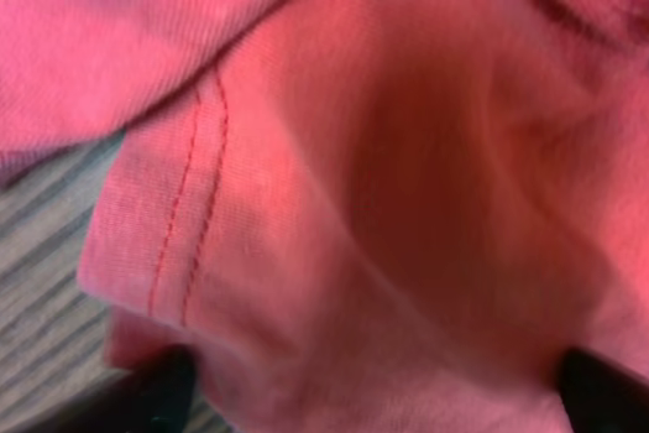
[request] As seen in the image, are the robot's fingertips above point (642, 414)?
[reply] yes
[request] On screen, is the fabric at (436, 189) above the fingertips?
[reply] yes
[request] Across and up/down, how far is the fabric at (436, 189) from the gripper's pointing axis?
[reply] 13 mm right, 41 mm up
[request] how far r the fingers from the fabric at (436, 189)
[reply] 44 mm
